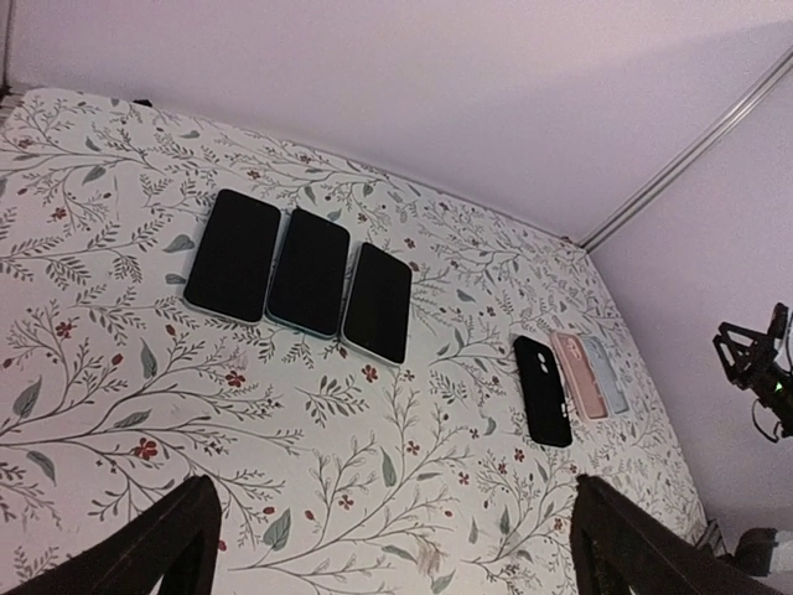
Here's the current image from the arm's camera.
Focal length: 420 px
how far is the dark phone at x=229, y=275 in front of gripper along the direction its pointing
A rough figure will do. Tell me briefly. The axial distance from the jaws to the dark phone at x=229, y=275 is 0.26 m.
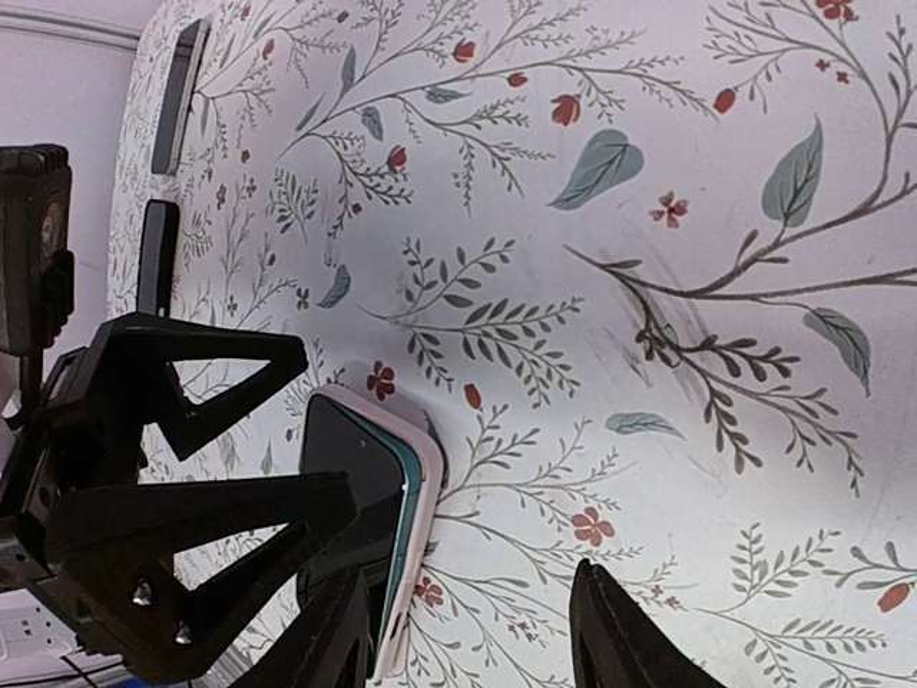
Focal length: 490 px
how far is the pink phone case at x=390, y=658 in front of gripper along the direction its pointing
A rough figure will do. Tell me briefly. The axial distance from the jaws to the pink phone case at x=390, y=658 is 0.06 m.
